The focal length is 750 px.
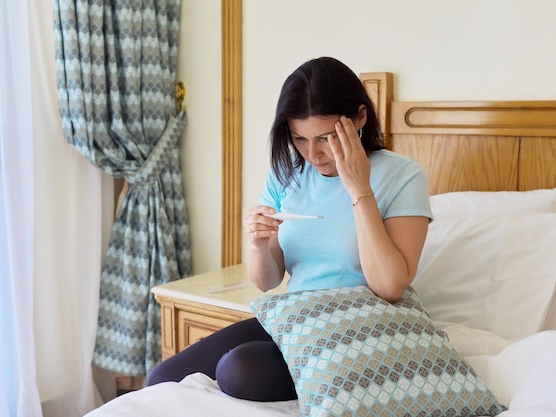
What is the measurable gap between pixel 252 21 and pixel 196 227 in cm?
81

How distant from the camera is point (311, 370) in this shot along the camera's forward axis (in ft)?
4.66

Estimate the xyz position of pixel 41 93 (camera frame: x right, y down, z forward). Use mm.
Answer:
(-798, -388, 2535)

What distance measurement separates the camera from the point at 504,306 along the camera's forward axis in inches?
75.0

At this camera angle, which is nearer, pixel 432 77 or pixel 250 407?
pixel 250 407

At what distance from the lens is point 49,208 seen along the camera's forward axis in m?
2.59

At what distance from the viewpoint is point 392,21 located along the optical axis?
7.73 ft

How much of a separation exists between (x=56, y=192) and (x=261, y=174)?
72 cm

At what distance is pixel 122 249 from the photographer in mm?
2768

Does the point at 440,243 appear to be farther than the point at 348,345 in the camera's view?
Yes

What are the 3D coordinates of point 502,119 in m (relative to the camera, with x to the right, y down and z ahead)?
(0.65, -0.26, 2.16)

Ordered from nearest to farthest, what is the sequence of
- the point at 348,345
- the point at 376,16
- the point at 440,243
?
1. the point at 348,345
2. the point at 440,243
3. the point at 376,16

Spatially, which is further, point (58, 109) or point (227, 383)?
point (58, 109)

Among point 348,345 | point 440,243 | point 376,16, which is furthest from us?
point 376,16

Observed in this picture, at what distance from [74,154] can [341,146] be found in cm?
130

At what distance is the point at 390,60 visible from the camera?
2373 mm

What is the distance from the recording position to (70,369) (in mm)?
2713

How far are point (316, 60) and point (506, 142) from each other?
2.44ft

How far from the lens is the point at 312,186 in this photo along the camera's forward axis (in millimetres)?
1837

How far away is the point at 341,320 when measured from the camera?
149 centimetres

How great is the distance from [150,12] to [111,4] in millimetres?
139

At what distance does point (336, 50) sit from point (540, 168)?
30.6 inches

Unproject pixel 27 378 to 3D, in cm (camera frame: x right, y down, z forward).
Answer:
(-83, 56, 248)
